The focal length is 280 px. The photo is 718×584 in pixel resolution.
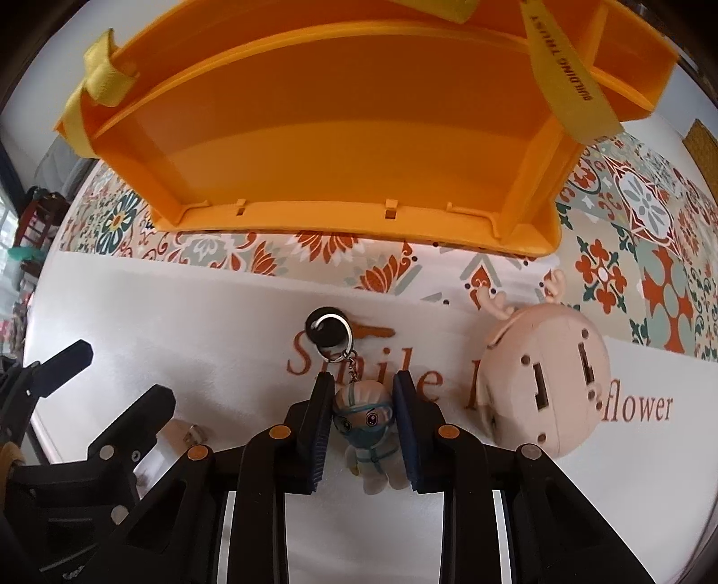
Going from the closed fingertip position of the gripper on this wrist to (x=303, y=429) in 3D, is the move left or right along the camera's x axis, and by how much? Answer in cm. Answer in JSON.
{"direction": "left", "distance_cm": 2.0}

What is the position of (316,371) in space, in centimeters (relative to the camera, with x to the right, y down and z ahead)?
(-2.4, 3.1, 13.7)

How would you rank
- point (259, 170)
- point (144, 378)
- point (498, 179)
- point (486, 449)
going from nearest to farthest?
point (486, 449), point (498, 179), point (259, 170), point (144, 378)

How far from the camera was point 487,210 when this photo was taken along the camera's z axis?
128mm

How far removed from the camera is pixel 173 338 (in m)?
0.154

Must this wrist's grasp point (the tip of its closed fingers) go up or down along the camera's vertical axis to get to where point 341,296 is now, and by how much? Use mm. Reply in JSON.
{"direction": "up", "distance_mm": 43}

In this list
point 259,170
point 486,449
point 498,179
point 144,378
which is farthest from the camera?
point 144,378

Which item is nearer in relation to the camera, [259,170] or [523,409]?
[523,409]

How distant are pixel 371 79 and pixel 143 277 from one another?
0.220 metres

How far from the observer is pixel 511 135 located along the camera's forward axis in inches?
3.12

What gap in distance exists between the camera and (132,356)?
6.12 inches

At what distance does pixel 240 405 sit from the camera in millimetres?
136

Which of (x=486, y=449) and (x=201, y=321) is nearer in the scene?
(x=486, y=449)

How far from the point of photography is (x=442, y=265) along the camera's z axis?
14.6 centimetres

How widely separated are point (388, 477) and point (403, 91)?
0.159 m

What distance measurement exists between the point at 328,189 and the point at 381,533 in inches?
7.22

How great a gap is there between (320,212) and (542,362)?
0.435ft

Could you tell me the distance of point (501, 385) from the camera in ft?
0.304

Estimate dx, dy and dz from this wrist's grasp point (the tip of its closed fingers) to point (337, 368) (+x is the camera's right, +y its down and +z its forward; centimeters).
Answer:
(-1.4, -0.7, 0.7)

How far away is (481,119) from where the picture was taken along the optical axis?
77 millimetres

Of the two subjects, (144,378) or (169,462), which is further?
(144,378)

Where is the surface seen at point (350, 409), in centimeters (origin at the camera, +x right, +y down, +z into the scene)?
(-0.5, 3.8, 10.0)

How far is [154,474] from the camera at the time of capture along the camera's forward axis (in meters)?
0.120

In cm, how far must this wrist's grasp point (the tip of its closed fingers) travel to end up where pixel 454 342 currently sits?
4.9

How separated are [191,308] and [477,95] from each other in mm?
193

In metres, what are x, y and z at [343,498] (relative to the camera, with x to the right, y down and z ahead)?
(-0.010, 0.095, 0.116)

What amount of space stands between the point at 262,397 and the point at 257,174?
4.75 inches
